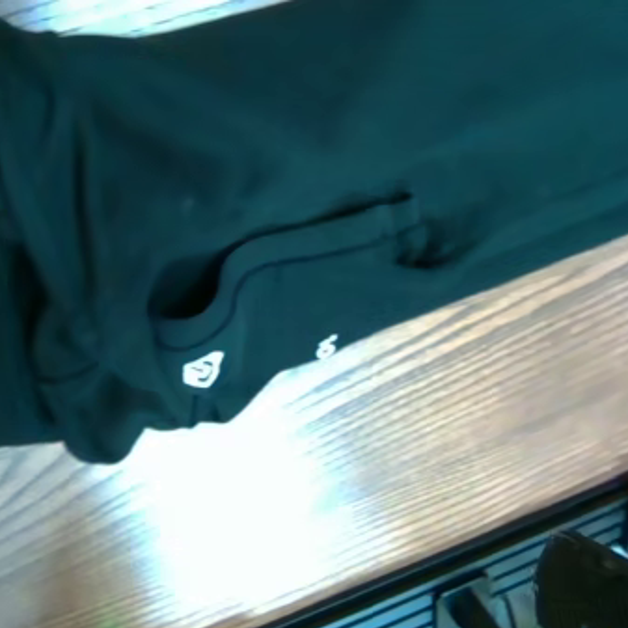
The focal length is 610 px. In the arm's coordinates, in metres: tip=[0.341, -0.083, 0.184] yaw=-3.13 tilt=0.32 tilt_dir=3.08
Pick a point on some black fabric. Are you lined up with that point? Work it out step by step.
Black fabric: pixel (135, 215)
Where the gripper would land: (114, 226)
Offset right in the image ≈ 0.008 m
Offset up in the image ≈ 0.004 m
Image right, in the arm's axes = (cos(yaw), sin(yaw)) = (cos(-3.13), sin(-3.13)) = (-1.000, -0.012)
Image up, in the arm's axes = (-sin(yaw), cos(yaw)) = (0.012, -1.000)
Move = offset right × image right + offset up × image up = 0.008 × (-1.000, -0.012) + 0.004 × (0.012, -1.000) = (-0.008, -0.004) m
Target = tip + move = (0.341, -0.083) + (-0.008, -0.004) = (0.333, -0.087) m
Length of the move = √((-0.008)² + (-0.004)²) = 0.009 m
Lined up (within 0.02 m)? 0.009 < 0.02, so yes
